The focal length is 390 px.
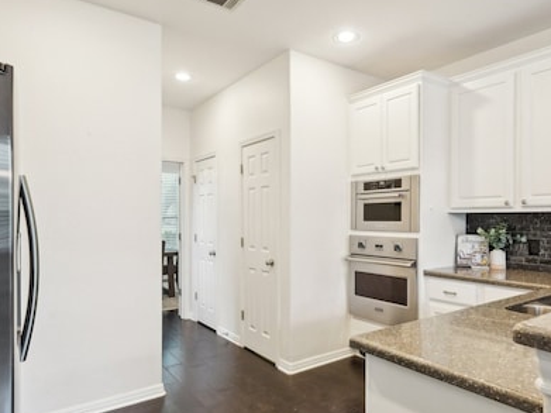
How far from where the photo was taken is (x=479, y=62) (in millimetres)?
3162

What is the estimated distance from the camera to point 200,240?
4833 millimetres

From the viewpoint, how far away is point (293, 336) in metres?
3.15

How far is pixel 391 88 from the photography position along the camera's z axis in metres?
3.12

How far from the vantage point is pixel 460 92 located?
3.01 m

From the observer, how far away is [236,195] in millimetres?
4035

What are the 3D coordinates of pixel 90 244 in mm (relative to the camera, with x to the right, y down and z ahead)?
(-1164, 246, 2564)

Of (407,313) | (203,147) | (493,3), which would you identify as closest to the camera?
(493,3)

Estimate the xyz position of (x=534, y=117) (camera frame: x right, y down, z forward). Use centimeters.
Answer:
(179, -61, 252)

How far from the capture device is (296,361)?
3.15 meters

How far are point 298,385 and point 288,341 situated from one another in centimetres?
36

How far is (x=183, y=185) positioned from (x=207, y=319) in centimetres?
169

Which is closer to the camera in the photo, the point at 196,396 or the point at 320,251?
the point at 196,396

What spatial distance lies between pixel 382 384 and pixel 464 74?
291 cm

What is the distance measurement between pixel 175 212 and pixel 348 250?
3.30 meters

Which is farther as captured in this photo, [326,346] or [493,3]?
[326,346]

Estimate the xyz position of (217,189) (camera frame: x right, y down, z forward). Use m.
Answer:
(-0.63, -0.18, 4.39)

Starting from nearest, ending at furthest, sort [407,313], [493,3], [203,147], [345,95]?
[493,3], [407,313], [345,95], [203,147]

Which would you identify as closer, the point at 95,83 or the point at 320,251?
the point at 95,83

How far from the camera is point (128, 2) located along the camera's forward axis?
2.61m

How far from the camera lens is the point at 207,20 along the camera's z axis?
2826 mm

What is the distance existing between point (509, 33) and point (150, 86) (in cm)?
267

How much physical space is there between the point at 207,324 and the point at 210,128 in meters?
2.30
